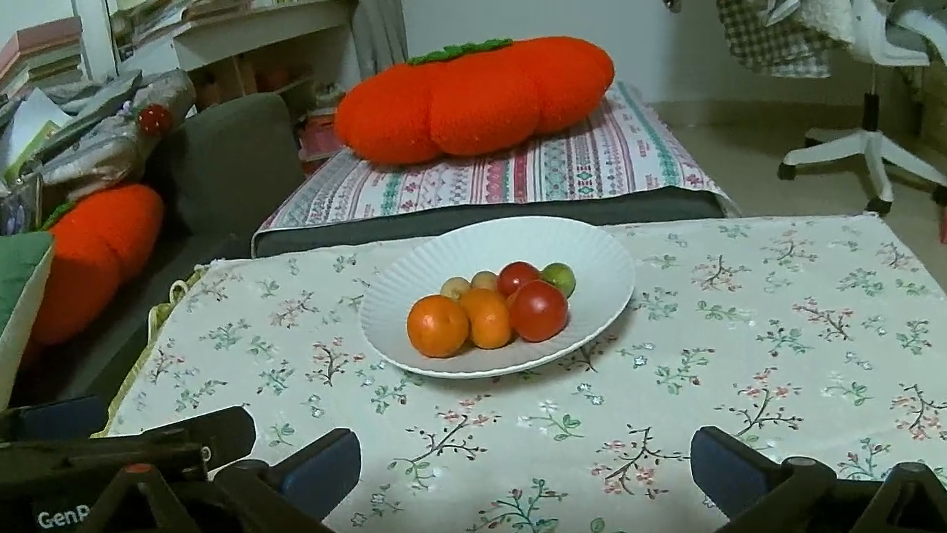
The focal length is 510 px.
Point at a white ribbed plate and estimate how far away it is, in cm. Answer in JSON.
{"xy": [603, 269], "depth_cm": 40.0}
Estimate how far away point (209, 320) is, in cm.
46.0
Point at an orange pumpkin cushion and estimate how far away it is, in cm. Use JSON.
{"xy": [477, 104], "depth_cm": 50.9}
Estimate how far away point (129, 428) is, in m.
0.35
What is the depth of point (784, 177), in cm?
133.9
